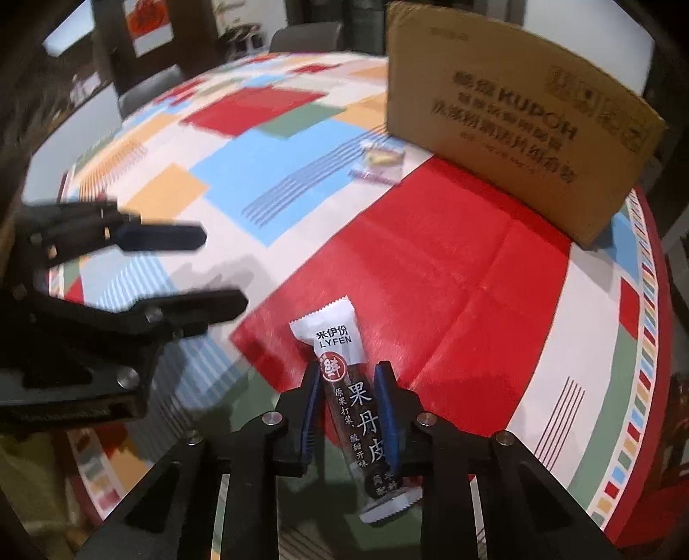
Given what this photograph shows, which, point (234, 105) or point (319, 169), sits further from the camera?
point (234, 105)

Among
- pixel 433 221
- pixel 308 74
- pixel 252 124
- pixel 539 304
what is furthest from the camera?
pixel 308 74

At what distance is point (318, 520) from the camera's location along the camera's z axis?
9.8 cm

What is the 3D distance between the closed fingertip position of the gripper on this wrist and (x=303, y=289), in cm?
6.0

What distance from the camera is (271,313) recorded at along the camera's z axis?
0.155 metres

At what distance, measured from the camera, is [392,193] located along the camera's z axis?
0.654 feet

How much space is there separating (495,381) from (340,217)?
0.151 m

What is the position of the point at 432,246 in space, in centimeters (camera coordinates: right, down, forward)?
(5.7, -3.4, 17.3)

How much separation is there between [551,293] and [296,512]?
214mm

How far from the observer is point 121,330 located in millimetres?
62

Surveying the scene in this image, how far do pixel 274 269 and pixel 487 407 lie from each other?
0.154m

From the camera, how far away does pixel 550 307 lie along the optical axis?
14.7cm

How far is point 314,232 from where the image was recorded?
0.601ft

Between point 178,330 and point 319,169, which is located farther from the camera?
point 319,169

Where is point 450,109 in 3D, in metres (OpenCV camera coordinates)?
(0.087, -0.159, 0.172)

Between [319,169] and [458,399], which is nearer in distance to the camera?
[458,399]

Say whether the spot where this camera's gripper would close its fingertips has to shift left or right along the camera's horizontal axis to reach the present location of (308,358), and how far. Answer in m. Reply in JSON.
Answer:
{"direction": "left", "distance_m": 0.023}

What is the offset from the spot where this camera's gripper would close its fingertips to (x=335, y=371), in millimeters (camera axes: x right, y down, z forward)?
(-7, -3, -15)

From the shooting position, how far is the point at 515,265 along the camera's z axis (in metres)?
0.164

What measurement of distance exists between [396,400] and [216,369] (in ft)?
0.350

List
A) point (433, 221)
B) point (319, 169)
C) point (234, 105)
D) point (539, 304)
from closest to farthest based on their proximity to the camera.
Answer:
point (539, 304), point (433, 221), point (319, 169), point (234, 105)

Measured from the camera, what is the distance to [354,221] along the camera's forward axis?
186 millimetres

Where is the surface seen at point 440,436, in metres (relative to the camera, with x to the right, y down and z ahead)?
(0.028, 0.043, 0.070)

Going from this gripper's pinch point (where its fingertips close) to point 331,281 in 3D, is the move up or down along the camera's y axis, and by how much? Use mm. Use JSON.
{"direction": "up", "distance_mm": 46}

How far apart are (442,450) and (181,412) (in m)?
0.144

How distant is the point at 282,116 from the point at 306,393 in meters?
0.349

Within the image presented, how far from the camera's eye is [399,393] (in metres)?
0.096
